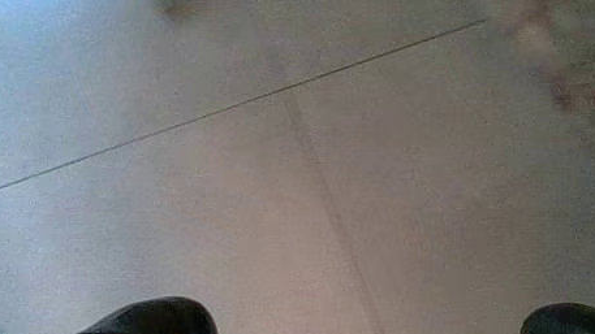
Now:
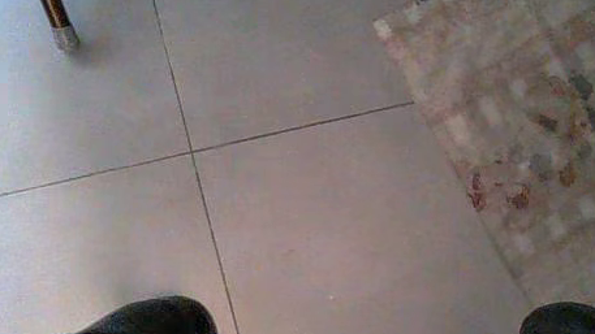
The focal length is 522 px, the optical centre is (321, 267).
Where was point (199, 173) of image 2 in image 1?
[296, 106]
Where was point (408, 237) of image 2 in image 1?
[500, 145]
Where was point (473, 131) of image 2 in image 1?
[551, 38]
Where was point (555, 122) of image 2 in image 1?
out of view
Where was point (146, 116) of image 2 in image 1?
[241, 60]
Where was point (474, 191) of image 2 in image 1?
[559, 95]
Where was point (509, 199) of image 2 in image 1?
[593, 98]
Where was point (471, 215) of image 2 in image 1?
[559, 117]
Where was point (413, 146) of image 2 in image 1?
[493, 59]
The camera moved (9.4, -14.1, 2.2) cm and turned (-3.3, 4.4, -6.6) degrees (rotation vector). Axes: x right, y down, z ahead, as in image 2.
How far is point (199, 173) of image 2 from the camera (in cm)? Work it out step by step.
In image 1: (296, 106)
Lens distortion: small
Corrected for the turn = (296, 106) rotated by (3.3, -4.4, 6.6) degrees = (276, 67)
Shift in y = 67 − 173 = -106 px
Pixels from centre = 67 − 267 = -200 px
Depth = (focal length × move down − pixels from centre × move ahead) / shift = (522 × (-14.1) − (-200) × 2.2) / (-106) = (-7360.2 − (-440)) / (-106) = -6920.2 / (-106) = 65.3 cm
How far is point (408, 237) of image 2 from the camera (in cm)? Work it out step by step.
In image 1: (500, 145)
Lens distortion: small
Corrected for the turn = (500, 145) rotated by (3.3, -4.4, 6.6) degrees = (473, 135)
Shift in y = 135 − 237 = -102 px
Pixels from centre = 135 − 267 = -132 px
Depth = (focal length × move down − pixels from centre × move ahead) / shift = (522 × (-14.1) − (-132) × 2.2) / (-102) = (-7360.2 − (-290.4)) / (-102) = -7069.8 / (-102) = 69.3 cm
